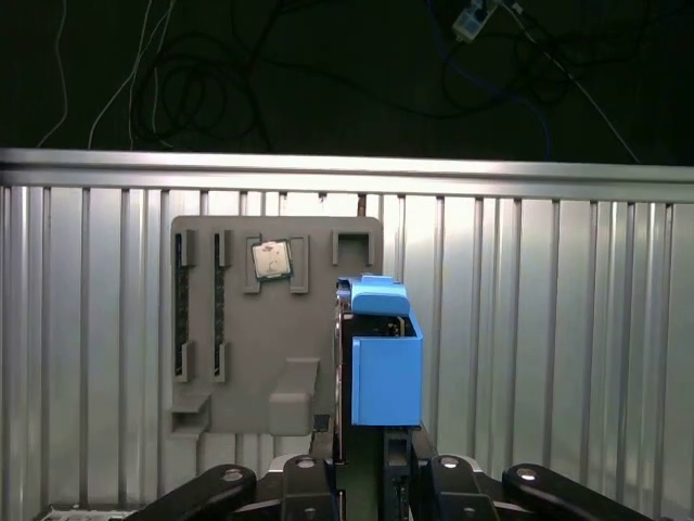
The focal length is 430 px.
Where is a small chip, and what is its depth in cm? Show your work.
Location: (271, 255)
Opposite edges: (269, 241), (274, 278)
Size in the image = sqrt((274 - 269)^2 + (278 - 241)^2) = 37 px
True size: about 3.6 cm
Distance = focal length * true size / size in the image = 430 * 3.6 / 37 = 41.8 cm
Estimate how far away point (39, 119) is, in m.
1.24
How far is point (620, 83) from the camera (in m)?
1.25
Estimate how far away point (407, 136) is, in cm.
125.2
